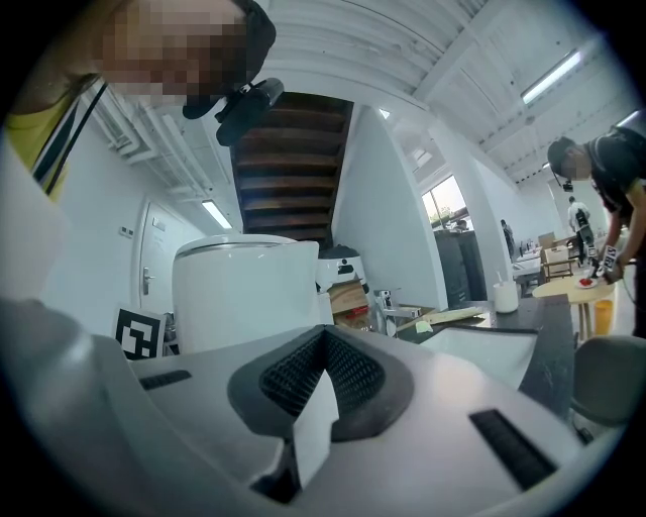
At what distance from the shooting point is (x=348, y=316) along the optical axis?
1154 millimetres

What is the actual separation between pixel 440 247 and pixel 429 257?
41.3 centimetres

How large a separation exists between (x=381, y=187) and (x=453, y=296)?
47.16 inches

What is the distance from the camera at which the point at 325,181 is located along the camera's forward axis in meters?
1.917

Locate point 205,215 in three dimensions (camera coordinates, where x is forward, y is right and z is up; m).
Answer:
(3.053, -2.884, 0.952)

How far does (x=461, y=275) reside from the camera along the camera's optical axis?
1.186m

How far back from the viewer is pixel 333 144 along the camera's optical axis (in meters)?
1.576

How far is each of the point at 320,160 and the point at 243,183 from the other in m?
0.986

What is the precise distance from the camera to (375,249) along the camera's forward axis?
151.1cm

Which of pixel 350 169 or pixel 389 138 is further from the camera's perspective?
pixel 350 169

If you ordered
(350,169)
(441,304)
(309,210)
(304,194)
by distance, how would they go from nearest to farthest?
(441,304), (350,169), (304,194), (309,210)

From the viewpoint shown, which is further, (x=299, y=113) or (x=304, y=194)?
(x=304, y=194)

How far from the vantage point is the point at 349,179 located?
1863 mm

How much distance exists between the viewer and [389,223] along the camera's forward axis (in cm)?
128.0

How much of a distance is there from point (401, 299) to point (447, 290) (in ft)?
1.404

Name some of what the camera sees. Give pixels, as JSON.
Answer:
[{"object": "person", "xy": [606, 193]}, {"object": "kettle", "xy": [247, 294]}]

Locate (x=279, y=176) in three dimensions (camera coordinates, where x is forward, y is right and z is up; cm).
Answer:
(176.9, -58.9, 100.5)

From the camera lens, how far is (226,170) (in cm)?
176.4
